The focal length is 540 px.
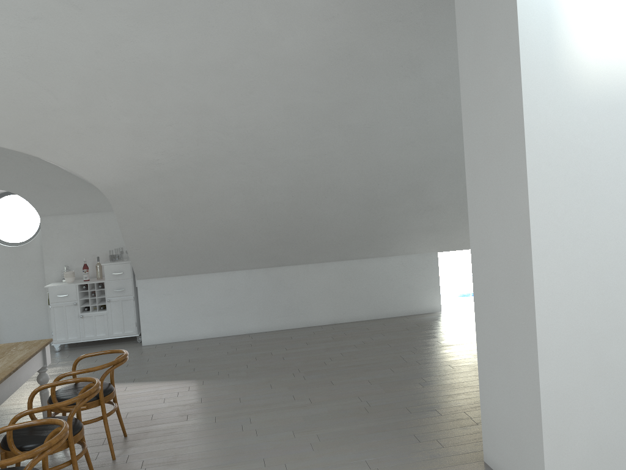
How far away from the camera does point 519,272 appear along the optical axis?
3.00 metres

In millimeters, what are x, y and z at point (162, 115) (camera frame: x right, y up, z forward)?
(-1408, 963, 5084)

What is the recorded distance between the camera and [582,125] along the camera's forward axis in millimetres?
2913

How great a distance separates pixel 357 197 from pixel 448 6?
266cm

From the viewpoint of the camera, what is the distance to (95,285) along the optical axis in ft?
26.3

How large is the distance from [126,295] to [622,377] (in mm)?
6325

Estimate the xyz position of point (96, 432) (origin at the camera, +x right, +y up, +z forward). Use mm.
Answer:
(-1825, -1798, 4564)

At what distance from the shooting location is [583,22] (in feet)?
9.52

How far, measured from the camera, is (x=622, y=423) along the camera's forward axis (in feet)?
9.80

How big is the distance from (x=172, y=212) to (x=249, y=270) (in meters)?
1.75

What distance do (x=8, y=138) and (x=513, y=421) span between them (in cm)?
479

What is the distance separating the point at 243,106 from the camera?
5159 millimetres

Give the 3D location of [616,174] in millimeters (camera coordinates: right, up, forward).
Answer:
(1655, 243, 2954)

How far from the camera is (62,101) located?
15.6ft

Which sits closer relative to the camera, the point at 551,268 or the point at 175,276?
the point at 551,268

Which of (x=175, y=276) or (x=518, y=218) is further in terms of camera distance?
(x=175, y=276)

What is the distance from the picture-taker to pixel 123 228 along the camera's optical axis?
21.0 ft

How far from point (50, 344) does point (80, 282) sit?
46.1 inches

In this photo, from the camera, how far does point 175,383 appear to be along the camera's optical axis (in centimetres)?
571

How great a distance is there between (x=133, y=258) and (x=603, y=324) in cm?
559

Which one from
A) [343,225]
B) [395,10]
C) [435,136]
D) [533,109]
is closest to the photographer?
[533,109]

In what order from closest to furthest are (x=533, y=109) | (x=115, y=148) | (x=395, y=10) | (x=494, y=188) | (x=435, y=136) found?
(x=533, y=109) < (x=494, y=188) < (x=395, y=10) < (x=115, y=148) < (x=435, y=136)
